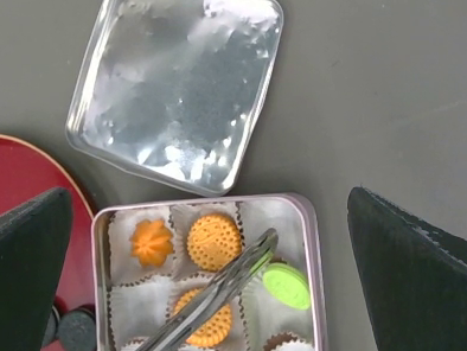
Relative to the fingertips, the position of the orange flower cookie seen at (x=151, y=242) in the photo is lower.
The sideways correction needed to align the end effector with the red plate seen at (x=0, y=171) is 23 cm left.
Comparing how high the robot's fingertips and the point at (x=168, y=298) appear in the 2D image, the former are higher.
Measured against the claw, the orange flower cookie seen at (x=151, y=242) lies left.
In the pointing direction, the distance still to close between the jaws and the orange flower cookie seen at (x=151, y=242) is 11 cm.
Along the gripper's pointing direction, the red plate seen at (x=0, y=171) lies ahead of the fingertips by 21 cm.
